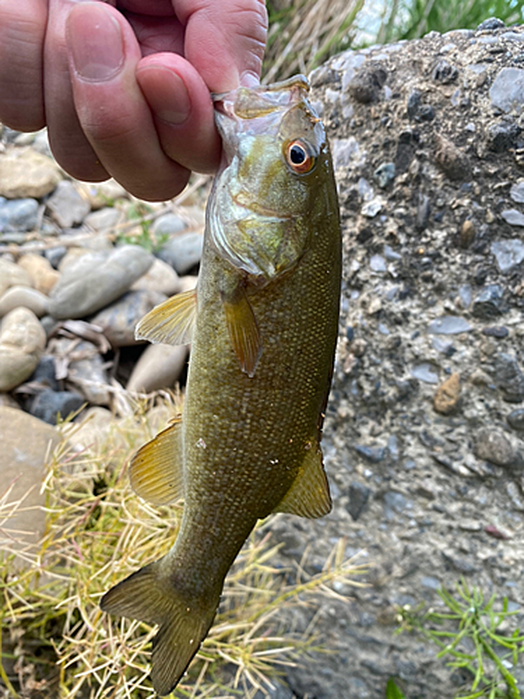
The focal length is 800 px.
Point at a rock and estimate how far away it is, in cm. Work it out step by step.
Pixel: (97, 281)
Endpoints: (49, 311), (147, 252)
Apparent size = sqrt((147 - 49)^2 + (311 - 252)^2) = 114 px
Actual size: about 8.5 cm
Depth = focal length * actual size / apparent size = 800 * 8.5 / 114 = 59.6 cm
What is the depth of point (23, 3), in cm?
22.9
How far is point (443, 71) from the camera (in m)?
0.34
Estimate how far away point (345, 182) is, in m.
0.38
